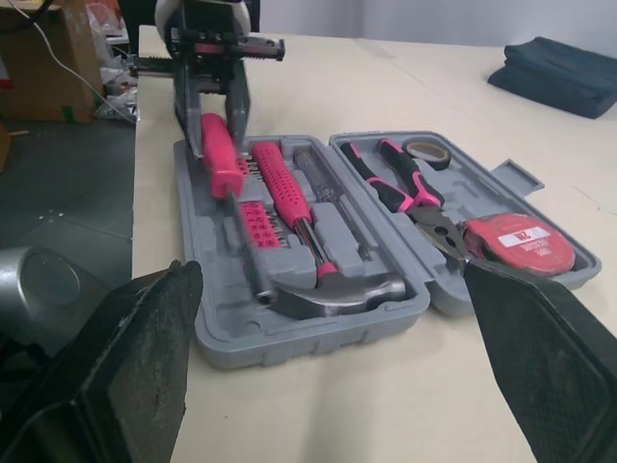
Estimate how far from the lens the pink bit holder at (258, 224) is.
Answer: Approx. 23.6 centimeters
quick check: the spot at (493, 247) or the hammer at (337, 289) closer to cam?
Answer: The hammer at (337, 289)
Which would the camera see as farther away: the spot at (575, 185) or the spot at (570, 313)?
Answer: The spot at (575, 185)
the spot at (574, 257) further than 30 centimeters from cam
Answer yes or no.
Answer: No
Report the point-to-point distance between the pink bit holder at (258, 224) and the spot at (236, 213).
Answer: Approx. 1.7 centimeters
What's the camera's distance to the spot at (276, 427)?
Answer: Approx. 16.4 centimeters
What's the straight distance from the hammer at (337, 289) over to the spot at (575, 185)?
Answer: Approx. 30.5 centimeters
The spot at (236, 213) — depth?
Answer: Approx. 24.2 centimeters
